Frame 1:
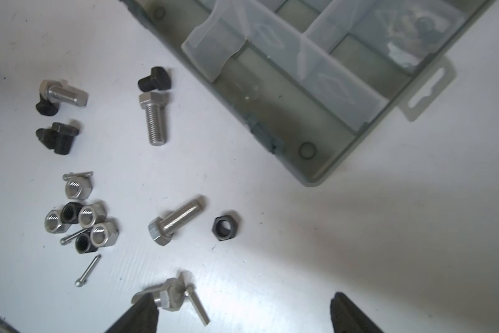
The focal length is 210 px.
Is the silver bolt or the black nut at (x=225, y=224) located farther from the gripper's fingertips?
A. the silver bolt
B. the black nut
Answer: A
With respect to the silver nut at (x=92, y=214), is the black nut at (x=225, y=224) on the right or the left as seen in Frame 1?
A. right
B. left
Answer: A
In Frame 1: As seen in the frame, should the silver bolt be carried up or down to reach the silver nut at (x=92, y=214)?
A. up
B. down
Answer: A
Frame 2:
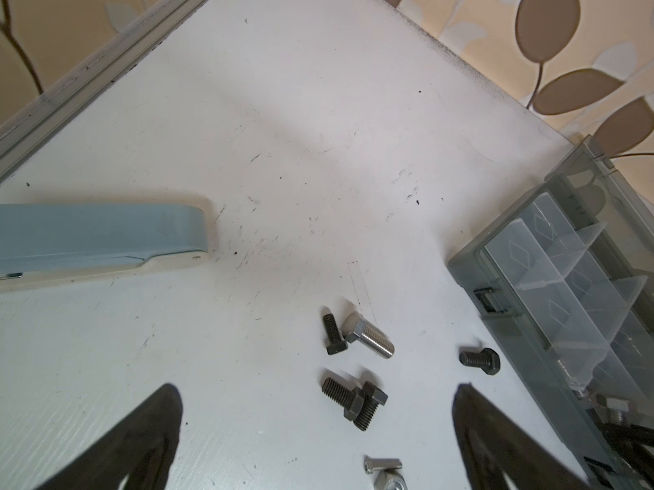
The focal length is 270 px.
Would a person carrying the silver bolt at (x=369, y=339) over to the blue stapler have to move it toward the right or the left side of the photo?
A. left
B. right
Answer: A
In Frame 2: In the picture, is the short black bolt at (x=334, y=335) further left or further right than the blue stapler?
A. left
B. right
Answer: B
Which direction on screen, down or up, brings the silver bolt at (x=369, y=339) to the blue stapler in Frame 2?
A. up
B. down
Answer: A
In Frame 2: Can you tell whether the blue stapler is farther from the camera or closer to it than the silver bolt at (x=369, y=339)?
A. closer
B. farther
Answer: A
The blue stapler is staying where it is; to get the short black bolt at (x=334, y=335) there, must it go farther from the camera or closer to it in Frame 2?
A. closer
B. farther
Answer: A
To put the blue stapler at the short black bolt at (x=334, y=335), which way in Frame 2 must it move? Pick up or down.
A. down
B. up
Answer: A
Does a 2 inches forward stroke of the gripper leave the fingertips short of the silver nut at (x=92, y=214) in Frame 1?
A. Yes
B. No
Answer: A
